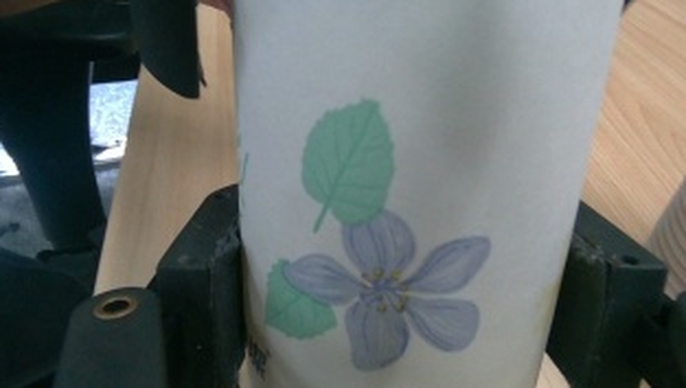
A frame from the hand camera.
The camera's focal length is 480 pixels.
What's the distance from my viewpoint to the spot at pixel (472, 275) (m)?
It's 0.064 metres away.
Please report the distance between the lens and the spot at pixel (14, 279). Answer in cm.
Around 29.8 centimetres.
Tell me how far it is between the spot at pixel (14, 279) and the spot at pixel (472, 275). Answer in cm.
Close to 32.7 centimetres.
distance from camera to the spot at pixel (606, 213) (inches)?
The depth is 9.6 inches.
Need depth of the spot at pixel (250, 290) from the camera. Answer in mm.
Roughly 76 millimetres.
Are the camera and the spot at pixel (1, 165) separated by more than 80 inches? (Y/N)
N
